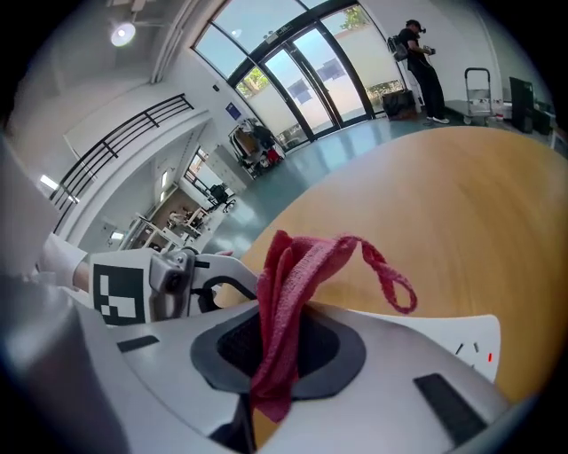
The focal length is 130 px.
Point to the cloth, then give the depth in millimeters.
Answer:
[284,293], 77 millimeters

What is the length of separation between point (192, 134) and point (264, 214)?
119.94 inches

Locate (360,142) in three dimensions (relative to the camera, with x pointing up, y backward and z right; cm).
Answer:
(138.9, -172.1, 124.6)

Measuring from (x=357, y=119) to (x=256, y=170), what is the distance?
2.723 metres

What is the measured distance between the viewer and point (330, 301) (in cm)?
13.4

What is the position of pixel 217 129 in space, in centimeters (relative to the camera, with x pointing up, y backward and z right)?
(264.0, -286.3, -165.3)

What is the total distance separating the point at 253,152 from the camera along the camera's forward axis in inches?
119.73

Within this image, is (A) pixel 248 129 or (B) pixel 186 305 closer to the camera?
(B) pixel 186 305

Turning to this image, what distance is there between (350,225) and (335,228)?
0.021 metres

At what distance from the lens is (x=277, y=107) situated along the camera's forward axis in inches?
92.73

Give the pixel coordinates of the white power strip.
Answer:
(445, 332)

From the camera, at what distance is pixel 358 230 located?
167mm

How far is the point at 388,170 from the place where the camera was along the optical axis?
0.617 feet

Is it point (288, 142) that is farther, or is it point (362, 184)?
point (288, 142)

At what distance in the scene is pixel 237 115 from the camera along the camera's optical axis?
2.495 metres

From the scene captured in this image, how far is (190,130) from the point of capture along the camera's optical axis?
242.5cm

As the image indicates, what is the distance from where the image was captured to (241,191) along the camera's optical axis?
392.4cm

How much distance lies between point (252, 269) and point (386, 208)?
242 mm

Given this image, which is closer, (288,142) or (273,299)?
(273,299)
